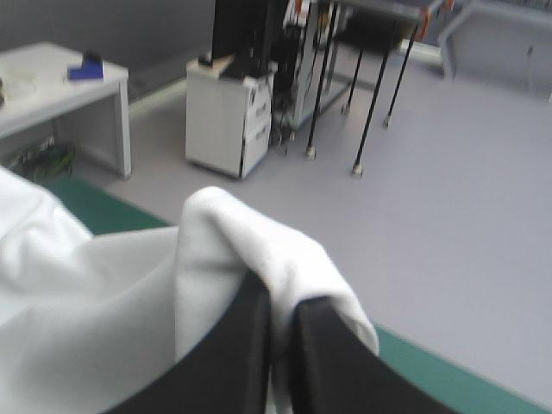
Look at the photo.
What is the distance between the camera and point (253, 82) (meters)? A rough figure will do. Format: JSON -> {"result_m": 2.3}
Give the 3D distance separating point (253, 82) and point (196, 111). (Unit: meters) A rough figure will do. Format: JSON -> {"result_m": 0.4}
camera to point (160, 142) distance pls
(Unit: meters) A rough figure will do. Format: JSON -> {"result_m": 2.9}
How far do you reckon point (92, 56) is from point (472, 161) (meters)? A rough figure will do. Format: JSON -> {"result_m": 2.6}
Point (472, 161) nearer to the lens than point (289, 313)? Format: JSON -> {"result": false}
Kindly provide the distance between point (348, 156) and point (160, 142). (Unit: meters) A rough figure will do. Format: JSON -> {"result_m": 1.3}
